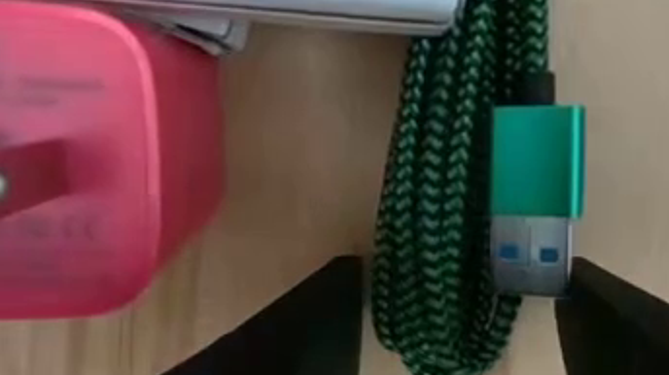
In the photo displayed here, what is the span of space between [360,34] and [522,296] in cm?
4.9

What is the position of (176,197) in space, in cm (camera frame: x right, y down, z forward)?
(-1.9, 0.1, 7.7)

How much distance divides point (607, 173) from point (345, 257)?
0.045 m

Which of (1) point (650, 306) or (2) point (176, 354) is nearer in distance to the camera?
(1) point (650, 306)

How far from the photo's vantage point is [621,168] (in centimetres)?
9.9

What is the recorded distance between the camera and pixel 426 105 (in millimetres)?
92

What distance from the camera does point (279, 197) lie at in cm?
10.2

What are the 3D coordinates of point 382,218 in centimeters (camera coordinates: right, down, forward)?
(0.8, 0.5, 9.8)

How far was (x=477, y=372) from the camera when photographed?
0.331ft

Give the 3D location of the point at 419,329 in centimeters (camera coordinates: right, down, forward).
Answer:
(1.3, 2.2, 9.8)

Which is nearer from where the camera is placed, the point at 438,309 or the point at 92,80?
the point at 92,80

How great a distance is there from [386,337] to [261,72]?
4.6cm

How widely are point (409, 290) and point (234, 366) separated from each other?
0.117 feet

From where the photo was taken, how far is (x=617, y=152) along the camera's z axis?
0.322 ft

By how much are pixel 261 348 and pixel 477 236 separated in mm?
39

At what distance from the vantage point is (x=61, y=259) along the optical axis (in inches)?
2.85

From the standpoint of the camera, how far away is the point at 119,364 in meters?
0.107

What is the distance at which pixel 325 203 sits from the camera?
102 millimetres

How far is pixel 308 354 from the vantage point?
7.3 cm

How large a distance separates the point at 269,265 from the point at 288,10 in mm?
45

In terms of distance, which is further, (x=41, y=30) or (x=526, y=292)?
(x=526, y=292)
